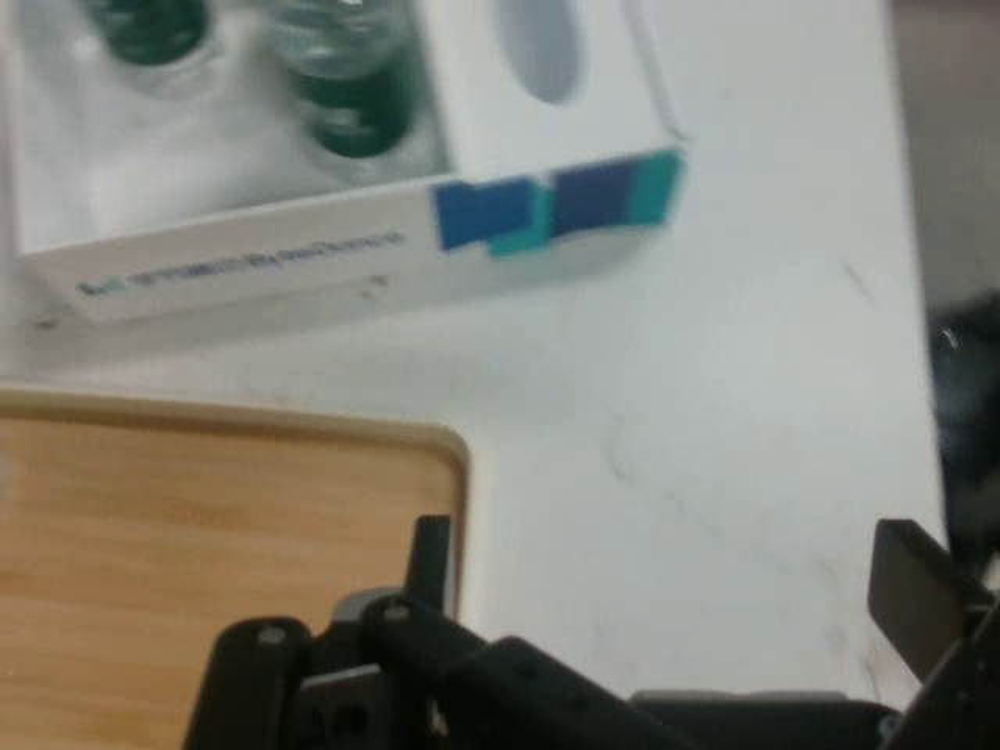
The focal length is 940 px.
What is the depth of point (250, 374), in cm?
46.4
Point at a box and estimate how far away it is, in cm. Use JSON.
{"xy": [161, 207], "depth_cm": 49.2}
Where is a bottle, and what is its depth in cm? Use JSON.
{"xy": [346, 50], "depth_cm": 39.8}
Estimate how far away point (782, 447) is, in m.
0.45
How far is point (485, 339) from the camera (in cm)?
46.9
